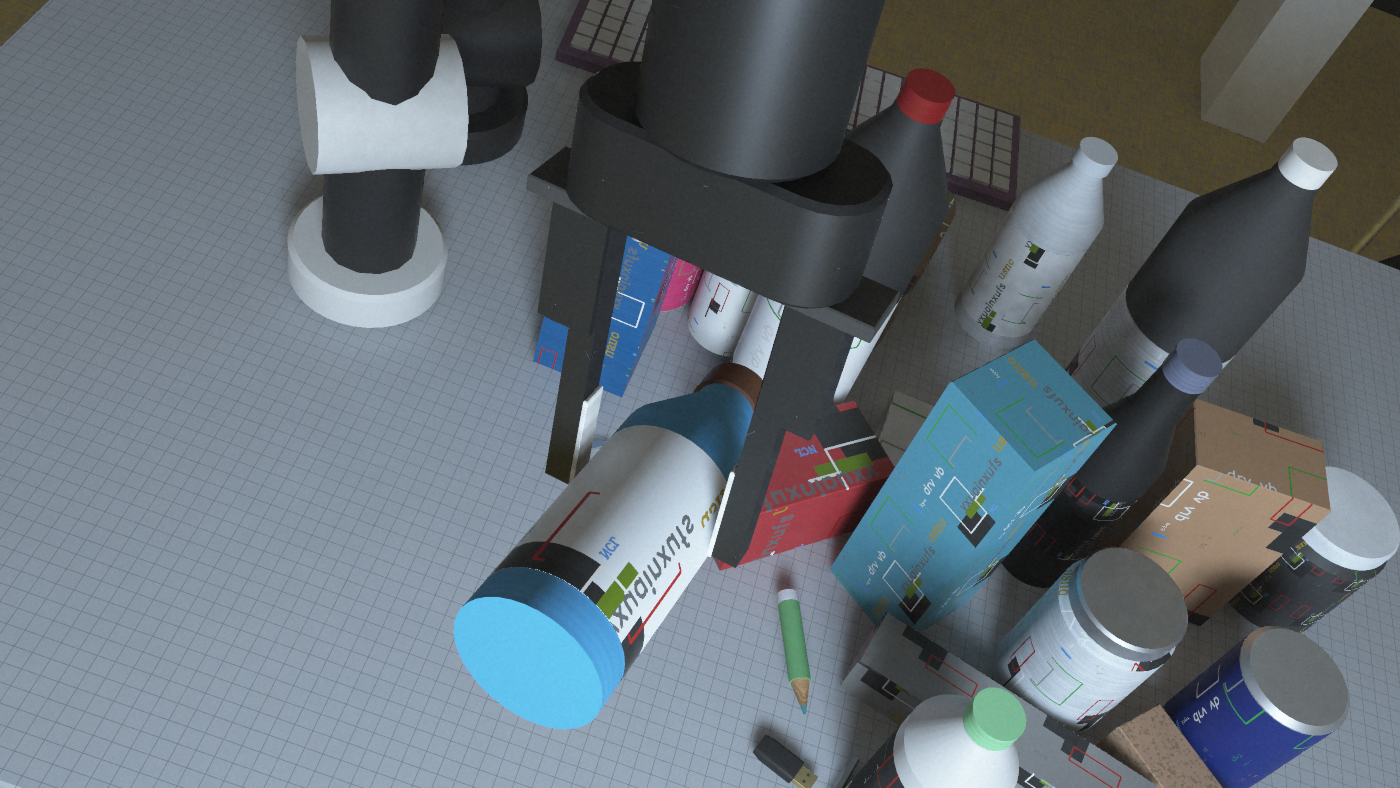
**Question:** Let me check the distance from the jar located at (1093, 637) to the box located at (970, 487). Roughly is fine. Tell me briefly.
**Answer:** roughly 12 cm

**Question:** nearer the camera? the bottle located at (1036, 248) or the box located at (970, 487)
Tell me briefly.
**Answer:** The box, by the look of it.

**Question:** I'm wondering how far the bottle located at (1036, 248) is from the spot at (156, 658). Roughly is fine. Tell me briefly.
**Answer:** About 68 cm apart.

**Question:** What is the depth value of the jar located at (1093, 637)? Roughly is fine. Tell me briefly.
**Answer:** Its depth is about 80 cm.

